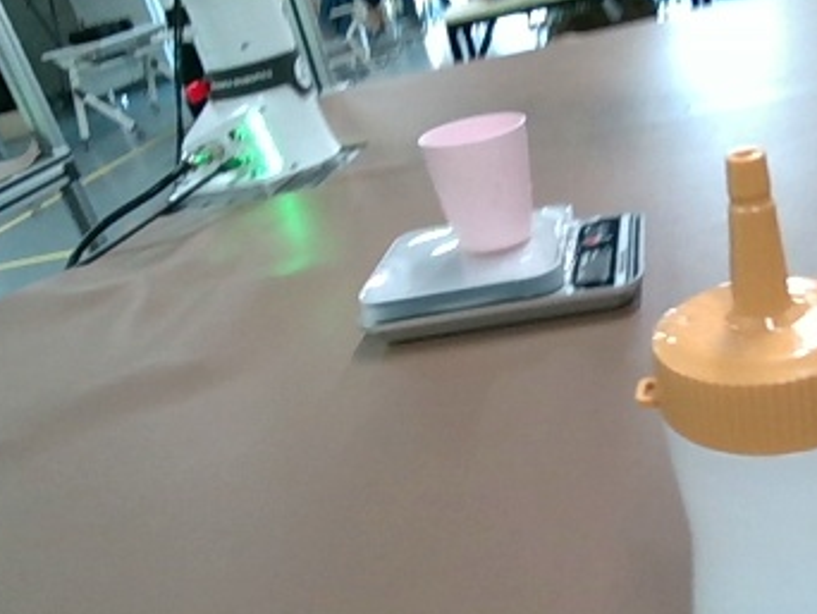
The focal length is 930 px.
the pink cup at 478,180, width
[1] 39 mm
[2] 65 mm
2
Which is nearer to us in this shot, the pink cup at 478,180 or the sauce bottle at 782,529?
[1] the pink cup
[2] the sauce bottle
2
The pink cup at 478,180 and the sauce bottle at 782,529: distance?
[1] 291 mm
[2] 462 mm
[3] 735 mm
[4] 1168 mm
2
